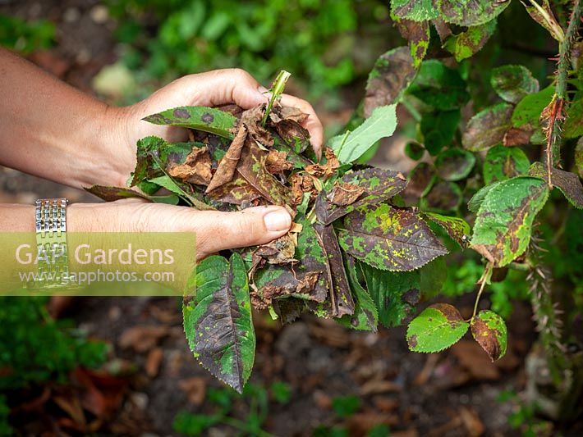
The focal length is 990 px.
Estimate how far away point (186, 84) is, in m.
0.70
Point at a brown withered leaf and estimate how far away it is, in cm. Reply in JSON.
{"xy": [336, 272], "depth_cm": 58.2}
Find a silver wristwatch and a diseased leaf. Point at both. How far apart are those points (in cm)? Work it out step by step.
Silver wristwatch: pixel (52, 242), depth ≈ 69.7 cm
Diseased leaf: pixel (222, 320), depth ≈ 58.1 cm
Offset in the image plane ≈ 13.9 cm
Depth offset = 69.7 − 58.1 = 11.6 cm
Straight-line distance = √(offset in the image plane² + depth offset²) = √(13.9² + 11.6²) = 18.1 cm
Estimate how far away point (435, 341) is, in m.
0.56
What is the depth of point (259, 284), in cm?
59.2
